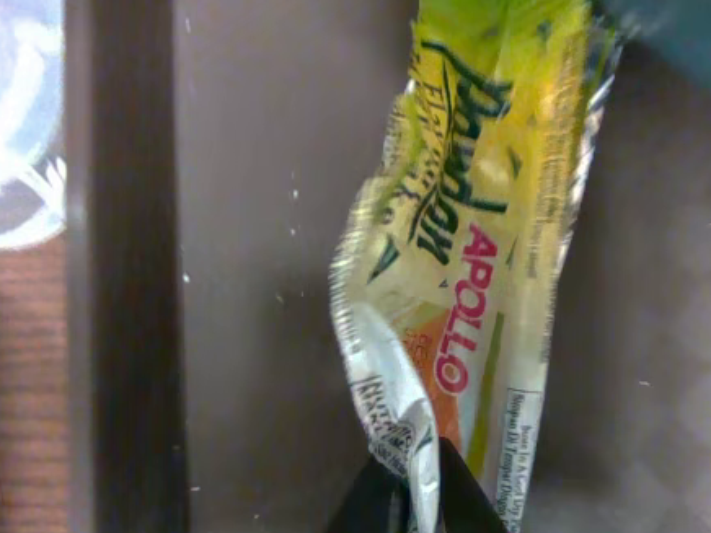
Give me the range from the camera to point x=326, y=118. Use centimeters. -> 11.5 centimeters
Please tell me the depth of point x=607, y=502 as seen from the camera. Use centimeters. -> 10.2 centimeters
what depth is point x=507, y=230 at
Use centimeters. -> 9.4 centimeters
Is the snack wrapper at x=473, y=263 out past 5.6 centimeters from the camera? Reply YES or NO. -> YES
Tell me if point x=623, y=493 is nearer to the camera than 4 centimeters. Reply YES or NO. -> NO
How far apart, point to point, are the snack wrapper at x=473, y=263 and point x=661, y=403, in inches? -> 2.0 inches
